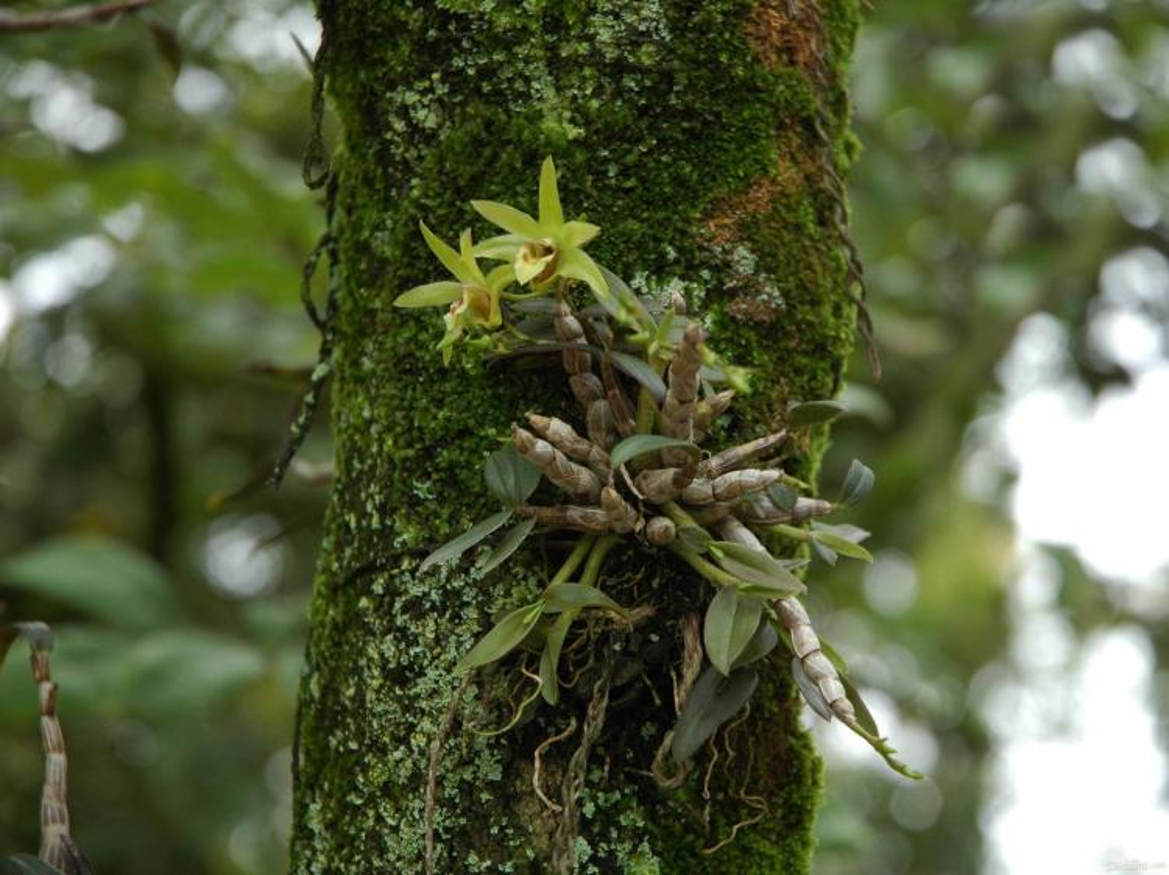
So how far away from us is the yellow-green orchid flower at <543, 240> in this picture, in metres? 0.490 metres
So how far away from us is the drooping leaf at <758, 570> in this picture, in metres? 0.494 metres
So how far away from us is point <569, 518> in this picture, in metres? 0.509 metres
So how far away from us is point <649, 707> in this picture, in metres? 0.517 metres
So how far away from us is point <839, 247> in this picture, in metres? 0.575 metres
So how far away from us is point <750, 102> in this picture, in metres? 0.553 metres
